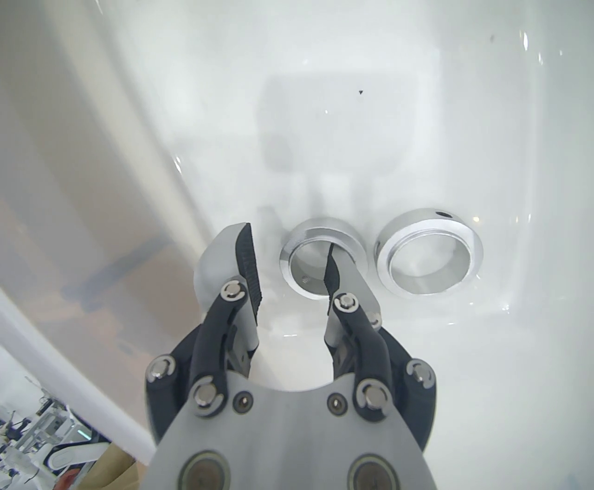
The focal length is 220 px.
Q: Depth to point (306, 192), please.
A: 11.6 centimeters
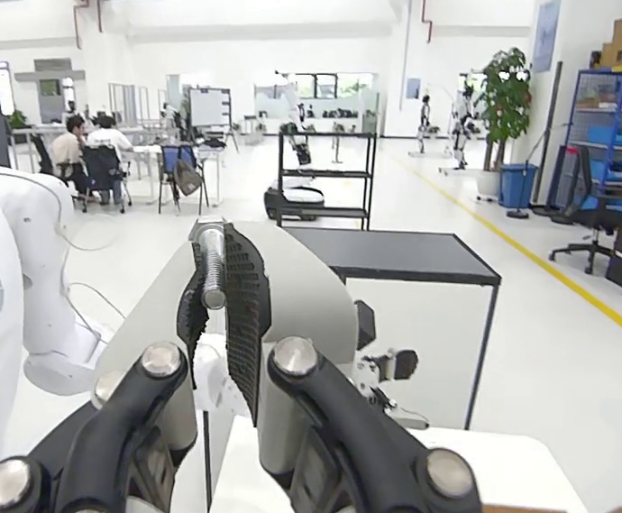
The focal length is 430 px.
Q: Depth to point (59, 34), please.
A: 592.6 centimeters
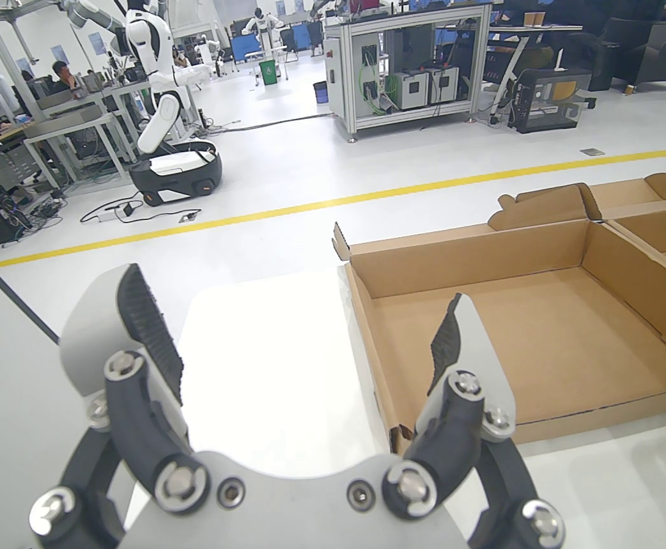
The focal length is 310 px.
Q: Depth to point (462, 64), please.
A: 293.8 centimeters
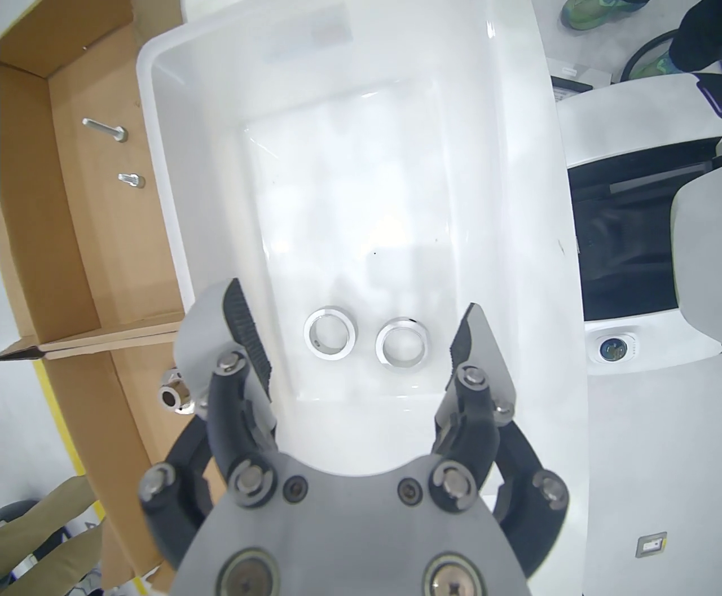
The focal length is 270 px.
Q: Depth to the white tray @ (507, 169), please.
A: 20.5 centimeters
